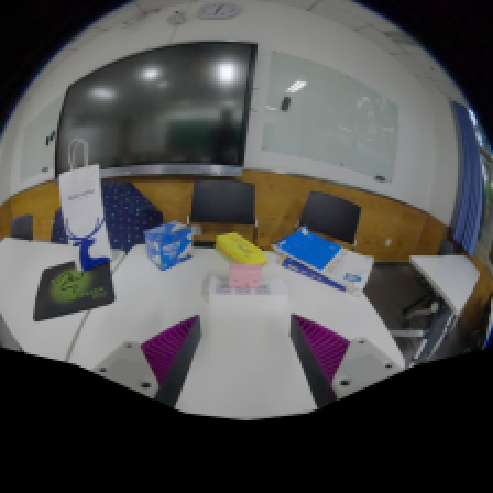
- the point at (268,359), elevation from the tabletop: 0.0 centimetres.
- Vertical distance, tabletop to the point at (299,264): 1.6 centimetres.
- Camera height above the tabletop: 30.9 centimetres.
